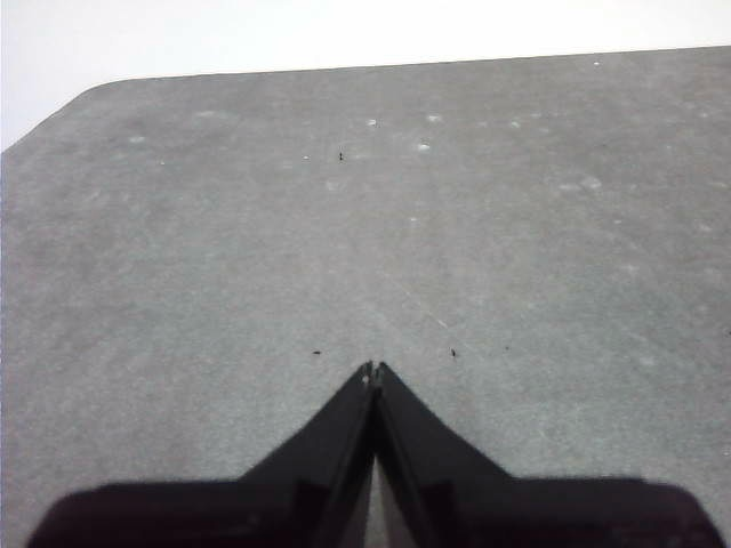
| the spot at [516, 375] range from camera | 26.0 cm |
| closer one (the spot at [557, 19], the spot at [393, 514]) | The spot at [393, 514] |
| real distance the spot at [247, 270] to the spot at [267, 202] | 9.0 cm |
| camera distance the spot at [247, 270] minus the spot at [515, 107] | -20.7 cm |
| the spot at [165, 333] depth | 29.7 cm |
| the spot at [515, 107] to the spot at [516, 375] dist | 37.6 cm |
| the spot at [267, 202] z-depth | 41.4 cm |
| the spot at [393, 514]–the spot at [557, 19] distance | 70.8 cm |
